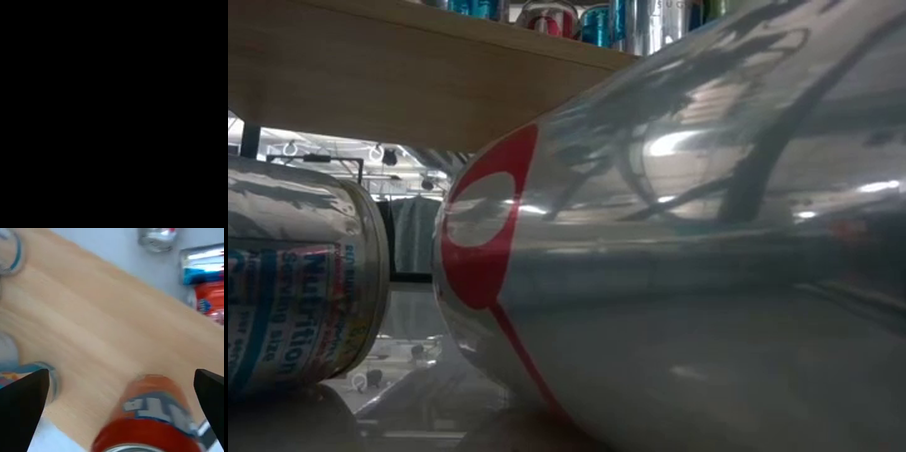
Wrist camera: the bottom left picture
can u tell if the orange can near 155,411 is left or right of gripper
Right

